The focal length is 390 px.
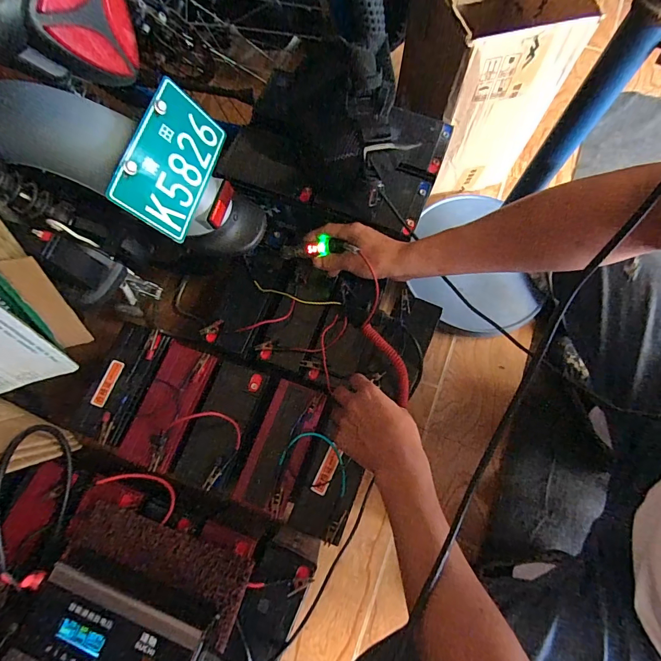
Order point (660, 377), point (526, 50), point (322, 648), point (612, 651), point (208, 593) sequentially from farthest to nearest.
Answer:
1. point (322, 648)
2. point (526, 50)
3. point (208, 593)
4. point (660, 377)
5. point (612, 651)

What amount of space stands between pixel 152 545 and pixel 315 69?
63.9 centimetres

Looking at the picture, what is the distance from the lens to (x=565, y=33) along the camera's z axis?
0.53 metres

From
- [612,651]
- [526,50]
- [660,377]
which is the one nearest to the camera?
[612,651]

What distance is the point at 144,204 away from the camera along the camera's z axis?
418 mm

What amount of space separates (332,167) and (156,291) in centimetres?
36.2

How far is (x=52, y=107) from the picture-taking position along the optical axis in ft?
1.35

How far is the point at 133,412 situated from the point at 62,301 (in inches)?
7.10

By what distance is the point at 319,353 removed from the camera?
0.59m

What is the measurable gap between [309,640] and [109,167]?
745 millimetres

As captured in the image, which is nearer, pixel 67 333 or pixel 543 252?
pixel 543 252

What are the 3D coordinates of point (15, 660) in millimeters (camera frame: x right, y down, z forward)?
(-326, 342, 403)

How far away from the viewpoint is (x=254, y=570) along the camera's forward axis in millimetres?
500

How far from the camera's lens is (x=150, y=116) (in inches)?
16.67

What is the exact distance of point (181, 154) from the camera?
1.478 ft

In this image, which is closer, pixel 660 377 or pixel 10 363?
pixel 660 377

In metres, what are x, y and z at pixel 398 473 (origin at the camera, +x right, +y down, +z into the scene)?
(0.070, 0.146, 0.398)

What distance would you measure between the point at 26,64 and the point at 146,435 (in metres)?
0.44

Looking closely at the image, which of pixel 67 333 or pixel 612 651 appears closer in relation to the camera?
pixel 612 651

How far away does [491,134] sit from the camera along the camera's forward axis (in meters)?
0.69

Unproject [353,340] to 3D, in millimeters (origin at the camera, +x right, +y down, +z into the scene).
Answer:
(36, 16, 607)

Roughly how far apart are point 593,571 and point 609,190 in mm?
409

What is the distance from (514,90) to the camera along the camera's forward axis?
59.8 centimetres
